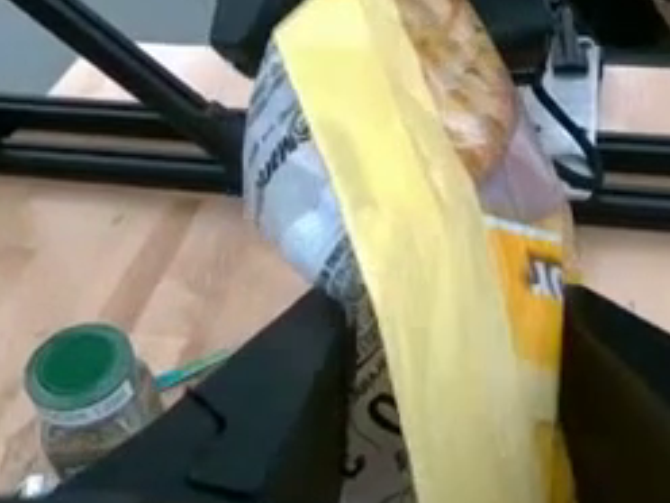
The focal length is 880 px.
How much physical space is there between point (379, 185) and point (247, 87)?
23.86 inches

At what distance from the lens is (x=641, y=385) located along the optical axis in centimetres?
7.8

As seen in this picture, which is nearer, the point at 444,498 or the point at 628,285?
the point at 444,498

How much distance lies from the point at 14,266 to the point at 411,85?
518 millimetres

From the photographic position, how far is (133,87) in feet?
1.850

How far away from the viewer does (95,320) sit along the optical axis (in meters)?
0.535

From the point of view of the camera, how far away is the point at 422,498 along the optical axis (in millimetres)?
91

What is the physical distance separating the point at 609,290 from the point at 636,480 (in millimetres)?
446

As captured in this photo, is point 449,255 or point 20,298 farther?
point 20,298

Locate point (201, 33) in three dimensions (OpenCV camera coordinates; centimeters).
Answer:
(-37.9, -61.9, 245.0)

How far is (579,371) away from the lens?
9.3cm

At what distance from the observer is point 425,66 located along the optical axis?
11.2cm

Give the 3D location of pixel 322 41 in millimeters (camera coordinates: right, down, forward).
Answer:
(-2, -28, 114)

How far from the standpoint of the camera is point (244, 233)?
57.7 centimetres

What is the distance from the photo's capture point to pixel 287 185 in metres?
0.112

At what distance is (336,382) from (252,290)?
452mm

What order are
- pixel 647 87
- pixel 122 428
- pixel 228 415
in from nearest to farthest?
pixel 228 415, pixel 122 428, pixel 647 87

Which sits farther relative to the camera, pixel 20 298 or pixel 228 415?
pixel 20 298

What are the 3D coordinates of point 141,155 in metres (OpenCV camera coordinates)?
(-0.138, -0.069, 0.625)

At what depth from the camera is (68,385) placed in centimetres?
36.4

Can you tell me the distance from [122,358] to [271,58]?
271 mm

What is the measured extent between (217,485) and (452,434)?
3.6 centimetres

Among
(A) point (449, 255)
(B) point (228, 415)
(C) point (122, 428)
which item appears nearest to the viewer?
(B) point (228, 415)
